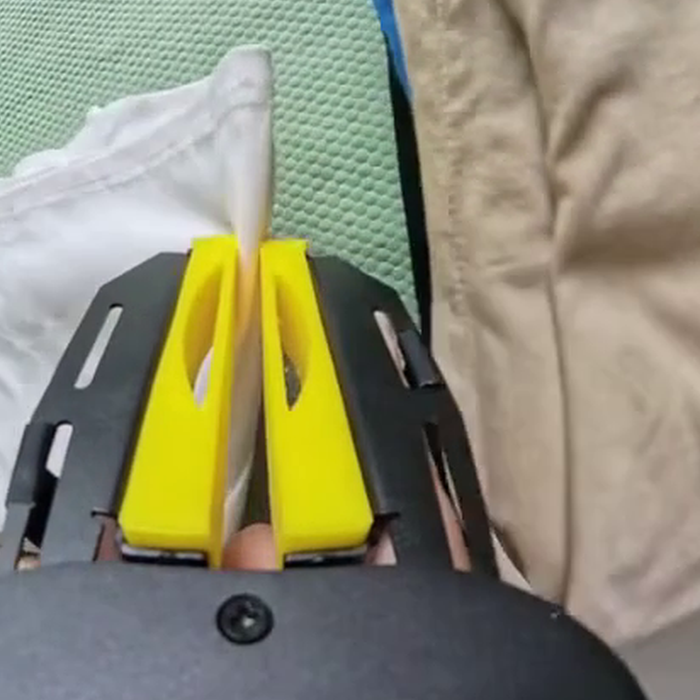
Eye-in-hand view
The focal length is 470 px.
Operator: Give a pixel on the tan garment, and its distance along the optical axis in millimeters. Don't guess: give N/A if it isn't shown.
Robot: (x=665, y=146), 118 millimeters
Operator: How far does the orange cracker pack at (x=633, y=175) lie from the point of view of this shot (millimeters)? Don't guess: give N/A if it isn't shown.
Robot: N/A
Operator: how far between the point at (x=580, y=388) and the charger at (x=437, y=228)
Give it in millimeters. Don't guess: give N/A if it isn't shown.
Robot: N/A
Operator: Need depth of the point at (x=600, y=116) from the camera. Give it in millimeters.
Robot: 117
